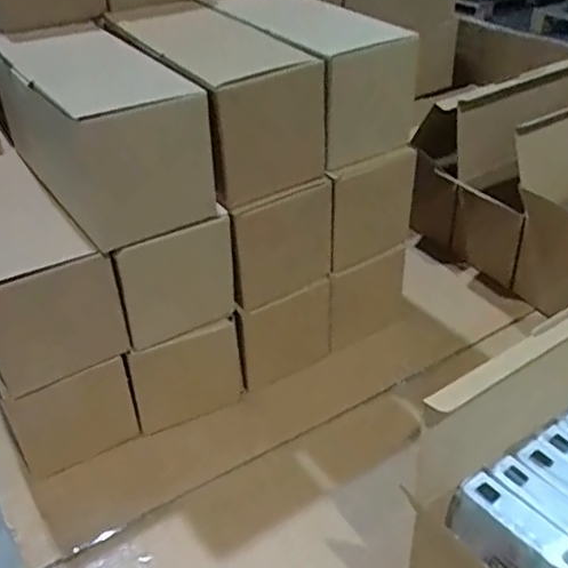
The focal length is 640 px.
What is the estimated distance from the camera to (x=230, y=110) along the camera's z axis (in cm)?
44.5

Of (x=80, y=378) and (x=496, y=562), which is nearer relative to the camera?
(x=496, y=562)

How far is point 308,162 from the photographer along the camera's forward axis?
1.681ft

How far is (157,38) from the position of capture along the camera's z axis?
57.5cm

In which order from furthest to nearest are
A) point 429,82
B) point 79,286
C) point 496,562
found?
point 429,82, point 79,286, point 496,562

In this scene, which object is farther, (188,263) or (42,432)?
(188,263)

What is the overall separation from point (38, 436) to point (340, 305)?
28.6cm

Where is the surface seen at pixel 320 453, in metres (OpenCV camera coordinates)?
(0.032, 0.146, 0.550)

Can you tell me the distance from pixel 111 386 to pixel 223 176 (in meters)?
0.193

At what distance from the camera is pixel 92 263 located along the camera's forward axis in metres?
0.449

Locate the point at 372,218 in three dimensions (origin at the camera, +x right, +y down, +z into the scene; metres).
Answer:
(0.081, -0.060, 0.586)

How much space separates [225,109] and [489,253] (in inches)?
16.10

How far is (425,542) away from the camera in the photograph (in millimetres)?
397

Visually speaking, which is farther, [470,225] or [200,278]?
[470,225]

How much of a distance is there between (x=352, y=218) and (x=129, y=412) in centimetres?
25.6

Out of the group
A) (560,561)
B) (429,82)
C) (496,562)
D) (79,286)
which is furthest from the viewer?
(429,82)

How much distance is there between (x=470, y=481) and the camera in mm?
400

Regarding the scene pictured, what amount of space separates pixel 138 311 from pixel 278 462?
0.178 meters

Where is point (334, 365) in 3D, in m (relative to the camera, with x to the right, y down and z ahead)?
(0.049, 0.079, 0.624)

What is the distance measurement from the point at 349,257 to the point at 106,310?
9.00 inches

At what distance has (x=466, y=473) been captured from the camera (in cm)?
40.1

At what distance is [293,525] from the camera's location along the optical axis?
0.487 meters

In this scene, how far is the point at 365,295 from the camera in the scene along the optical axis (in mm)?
623
